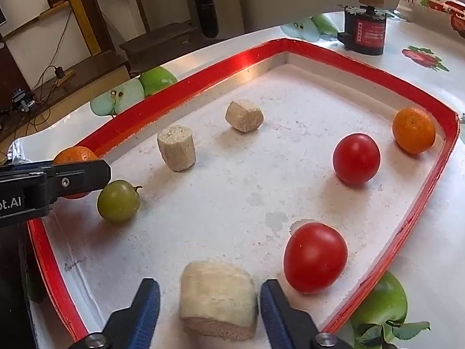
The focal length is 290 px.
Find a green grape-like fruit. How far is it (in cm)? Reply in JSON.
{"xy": [119, 200], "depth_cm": 16.8}
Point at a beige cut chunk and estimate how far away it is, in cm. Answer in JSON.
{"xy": [217, 291], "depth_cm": 10.6}
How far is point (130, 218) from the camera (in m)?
0.18
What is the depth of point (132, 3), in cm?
150.2
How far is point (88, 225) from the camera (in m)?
0.19
